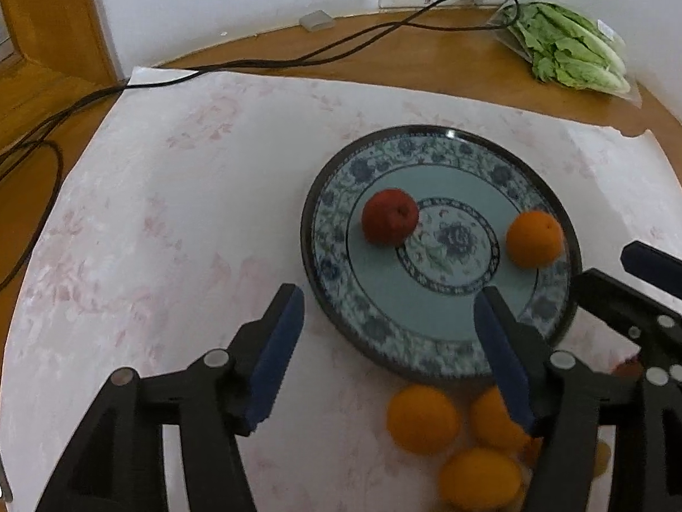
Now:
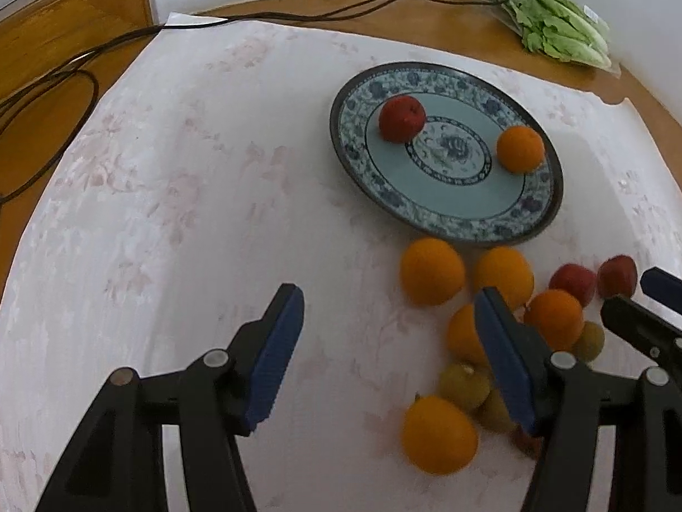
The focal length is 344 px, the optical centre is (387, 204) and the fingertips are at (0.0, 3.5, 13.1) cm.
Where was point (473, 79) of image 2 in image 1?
[478, 140]
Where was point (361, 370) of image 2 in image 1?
[347, 511]
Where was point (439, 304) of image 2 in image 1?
[431, 455]
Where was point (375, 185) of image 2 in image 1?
[357, 314]
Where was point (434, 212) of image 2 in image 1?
[429, 338]
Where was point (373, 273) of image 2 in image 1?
[358, 415]
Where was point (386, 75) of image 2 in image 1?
[372, 148]
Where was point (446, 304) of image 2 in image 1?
[438, 454]
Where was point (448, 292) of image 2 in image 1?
[440, 443]
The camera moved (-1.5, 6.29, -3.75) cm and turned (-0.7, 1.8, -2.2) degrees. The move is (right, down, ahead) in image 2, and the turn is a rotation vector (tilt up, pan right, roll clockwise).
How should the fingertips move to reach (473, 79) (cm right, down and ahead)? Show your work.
Match in image 1: (478, 140)
Lens distortion: too large to triangulate
Depth by eye ≈ 28.4 cm
Right of the camera ≈ 7.7 cm
Down from the camera ≈ -11.1 cm
Offset = (right, down, depth) − fingertips = (7.7, -11.1, 28.4) − (0.0, 3.5, 13.1) = (7.7, -14.6, 15.3) cm
Between the fingers? no
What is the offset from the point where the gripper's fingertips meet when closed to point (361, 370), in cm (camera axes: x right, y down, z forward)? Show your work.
Match in image 1: (347, 511)
Lens distortion: too large to triangulate
Depth by eye ≈ 15.1 cm
Right of the camera ≈ -1.3 cm
Down from the camera ≈ 8.0 cm
Offset = (right, down, depth) − fingertips = (-1.3, 8.0, 15.1) − (0.0, 3.5, 13.1) = (-1.3, 4.5, 2.0) cm
Between the fingers? no
